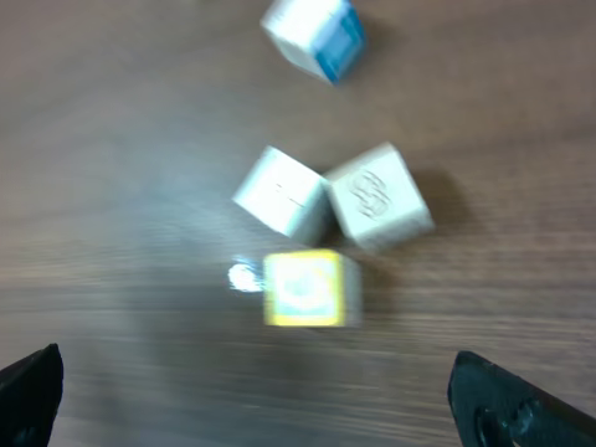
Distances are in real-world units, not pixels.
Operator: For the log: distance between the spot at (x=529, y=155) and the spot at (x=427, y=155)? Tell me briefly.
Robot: Approximately 0.039 metres.
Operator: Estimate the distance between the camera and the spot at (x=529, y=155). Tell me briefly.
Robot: Roughly 0.172 metres.
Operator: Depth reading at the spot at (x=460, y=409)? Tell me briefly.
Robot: 0.094 metres from the camera.
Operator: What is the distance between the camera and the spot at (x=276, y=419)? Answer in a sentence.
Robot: Its depth is about 0.186 metres.
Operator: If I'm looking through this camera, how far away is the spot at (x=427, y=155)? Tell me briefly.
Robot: Roughly 0.187 metres.
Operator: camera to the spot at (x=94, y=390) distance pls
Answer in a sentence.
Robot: I'd say 0.230 metres.
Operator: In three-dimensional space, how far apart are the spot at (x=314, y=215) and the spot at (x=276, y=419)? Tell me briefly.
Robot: Best guess: 0.096 metres.
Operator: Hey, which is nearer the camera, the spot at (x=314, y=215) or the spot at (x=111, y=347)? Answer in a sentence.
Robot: The spot at (x=314, y=215) is closer.
